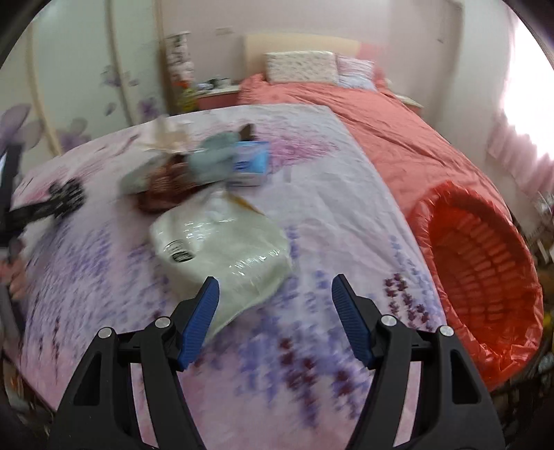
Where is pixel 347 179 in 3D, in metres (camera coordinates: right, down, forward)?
(0.081, -0.053, 0.231)

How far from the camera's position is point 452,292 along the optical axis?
31.4 cm

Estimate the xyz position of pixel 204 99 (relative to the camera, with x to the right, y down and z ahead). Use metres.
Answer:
(-0.664, -1.162, 1.624)

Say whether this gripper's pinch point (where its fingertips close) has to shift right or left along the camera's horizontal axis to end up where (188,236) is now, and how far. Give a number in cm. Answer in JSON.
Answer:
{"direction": "left", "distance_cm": 6.4}

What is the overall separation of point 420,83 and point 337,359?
3026mm

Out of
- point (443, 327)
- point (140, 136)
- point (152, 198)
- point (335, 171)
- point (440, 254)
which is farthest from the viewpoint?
point (140, 136)

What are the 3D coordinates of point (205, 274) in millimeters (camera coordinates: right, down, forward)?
(-43, 29, 121)

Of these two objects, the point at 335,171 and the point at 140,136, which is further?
the point at 140,136

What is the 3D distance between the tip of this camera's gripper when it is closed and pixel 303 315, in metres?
0.03

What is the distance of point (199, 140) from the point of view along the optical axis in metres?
0.31

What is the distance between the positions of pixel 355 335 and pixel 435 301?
112mm

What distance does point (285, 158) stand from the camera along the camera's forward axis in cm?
26.2

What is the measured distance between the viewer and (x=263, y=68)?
1648 mm

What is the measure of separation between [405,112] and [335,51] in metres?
0.96

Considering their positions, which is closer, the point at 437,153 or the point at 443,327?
the point at 443,327

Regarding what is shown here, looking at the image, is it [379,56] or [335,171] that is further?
[379,56]

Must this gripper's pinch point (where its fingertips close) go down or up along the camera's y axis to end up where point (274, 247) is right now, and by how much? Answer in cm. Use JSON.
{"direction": "up", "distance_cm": 2.3}

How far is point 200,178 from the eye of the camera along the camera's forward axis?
18.1 cm

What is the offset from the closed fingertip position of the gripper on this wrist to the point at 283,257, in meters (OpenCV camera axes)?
(0.003, -0.017, 0.006)

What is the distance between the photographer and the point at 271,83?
1.58 m

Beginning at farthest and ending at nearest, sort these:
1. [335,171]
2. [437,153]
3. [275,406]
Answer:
[437,153]
[335,171]
[275,406]

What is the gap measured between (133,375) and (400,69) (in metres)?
2.91

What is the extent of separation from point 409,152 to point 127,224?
104.4cm

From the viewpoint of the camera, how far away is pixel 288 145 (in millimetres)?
286

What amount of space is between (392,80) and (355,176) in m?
2.57

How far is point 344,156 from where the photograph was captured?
0.27 metres

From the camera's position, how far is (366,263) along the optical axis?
6.27 inches
